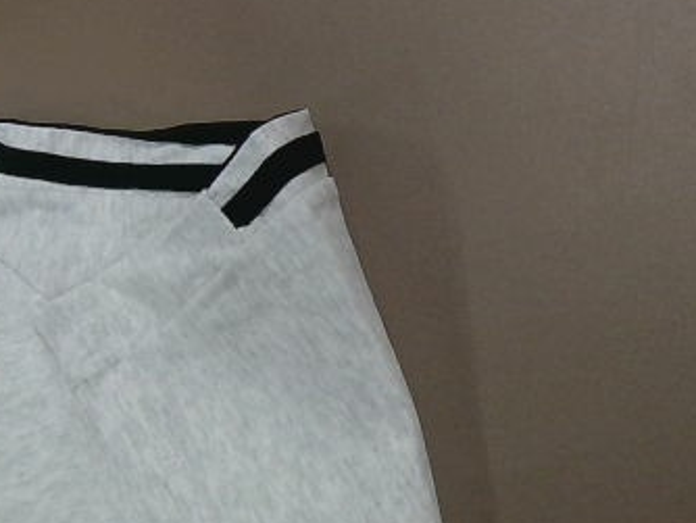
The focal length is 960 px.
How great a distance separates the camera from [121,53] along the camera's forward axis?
421 mm

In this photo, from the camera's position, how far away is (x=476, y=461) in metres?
0.322

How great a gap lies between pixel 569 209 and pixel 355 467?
0.116m

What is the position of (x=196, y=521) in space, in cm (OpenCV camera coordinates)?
(-5.3, 9.1, 34.4)

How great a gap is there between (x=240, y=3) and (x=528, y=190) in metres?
0.153

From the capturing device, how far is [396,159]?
364 millimetres

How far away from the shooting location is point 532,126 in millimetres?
349

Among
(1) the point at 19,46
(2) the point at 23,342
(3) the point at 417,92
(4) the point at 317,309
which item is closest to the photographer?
(4) the point at 317,309

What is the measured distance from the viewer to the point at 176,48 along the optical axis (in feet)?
1.354

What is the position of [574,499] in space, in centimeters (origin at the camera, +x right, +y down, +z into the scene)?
(7.3, 7.6, 30.8)

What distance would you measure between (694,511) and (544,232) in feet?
0.342

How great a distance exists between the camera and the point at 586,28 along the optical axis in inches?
13.88

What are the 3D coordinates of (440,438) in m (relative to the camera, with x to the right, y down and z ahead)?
(0.032, 0.060, 0.328)

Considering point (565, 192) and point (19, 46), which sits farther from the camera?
point (19, 46)

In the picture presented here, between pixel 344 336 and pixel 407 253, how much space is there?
0.044 metres

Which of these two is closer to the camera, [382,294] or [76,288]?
[382,294]

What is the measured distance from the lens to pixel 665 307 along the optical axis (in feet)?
1.033

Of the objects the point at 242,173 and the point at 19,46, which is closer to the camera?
the point at 242,173

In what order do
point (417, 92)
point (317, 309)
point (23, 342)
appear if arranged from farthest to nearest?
1. point (23, 342)
2. point (417, 92)
3. point (317, 309)

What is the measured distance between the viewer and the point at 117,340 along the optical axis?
1.214 feet

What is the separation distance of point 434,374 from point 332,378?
0.036 meters

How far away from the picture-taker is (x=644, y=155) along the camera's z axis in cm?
33.2

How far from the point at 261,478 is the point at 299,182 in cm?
10.4
